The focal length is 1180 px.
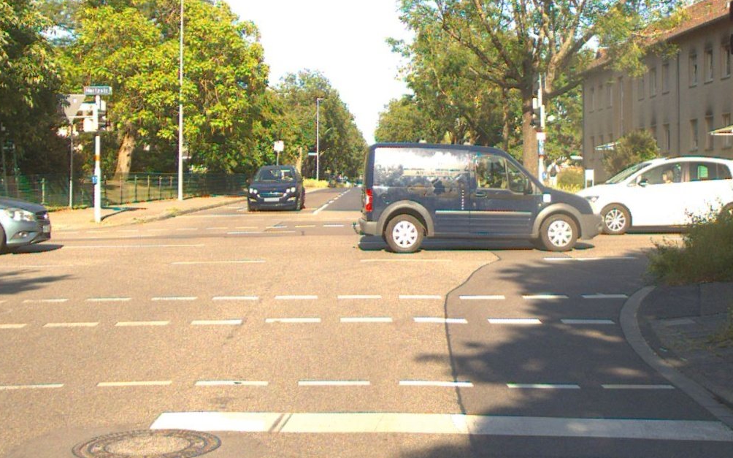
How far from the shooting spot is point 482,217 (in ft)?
65.7

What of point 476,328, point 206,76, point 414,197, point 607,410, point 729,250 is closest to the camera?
point 607,410

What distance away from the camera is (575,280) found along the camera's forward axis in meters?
14.9

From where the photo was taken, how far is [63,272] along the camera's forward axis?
56.3ft

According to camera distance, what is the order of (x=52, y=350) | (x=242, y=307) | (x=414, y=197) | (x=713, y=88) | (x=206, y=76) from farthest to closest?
(x=206, y=76)
(x=713, y=88)
(x=414, y=197)
(x=242, y=307)
(x=52, y=350)

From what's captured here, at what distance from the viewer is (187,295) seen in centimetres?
1372

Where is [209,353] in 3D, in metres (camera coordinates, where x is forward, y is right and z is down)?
(9.48, -1.24, 0.93)

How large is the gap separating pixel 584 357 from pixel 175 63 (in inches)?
1746

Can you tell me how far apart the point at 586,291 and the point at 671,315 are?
2262 millimetres

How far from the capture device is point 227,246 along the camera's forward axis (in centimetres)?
2176

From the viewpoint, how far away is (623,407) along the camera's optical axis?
7.42 metres

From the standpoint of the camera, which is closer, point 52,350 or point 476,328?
point 52,350

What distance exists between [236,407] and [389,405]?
0.94 metres

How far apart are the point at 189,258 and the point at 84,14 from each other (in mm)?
44006

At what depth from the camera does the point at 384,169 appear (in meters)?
20.0

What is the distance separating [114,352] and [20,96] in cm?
2352

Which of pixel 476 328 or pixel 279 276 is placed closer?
pixel 476 328

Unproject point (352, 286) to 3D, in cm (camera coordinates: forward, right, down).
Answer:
(1426, -17, 66)

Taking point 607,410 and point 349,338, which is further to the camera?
point 349,338

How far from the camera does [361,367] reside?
29.4 ft

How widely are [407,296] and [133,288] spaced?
11.6 ft

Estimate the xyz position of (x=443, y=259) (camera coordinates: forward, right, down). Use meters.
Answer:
(18.69, 1.22, 0.46)

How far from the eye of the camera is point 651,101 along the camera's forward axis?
58.6 metres
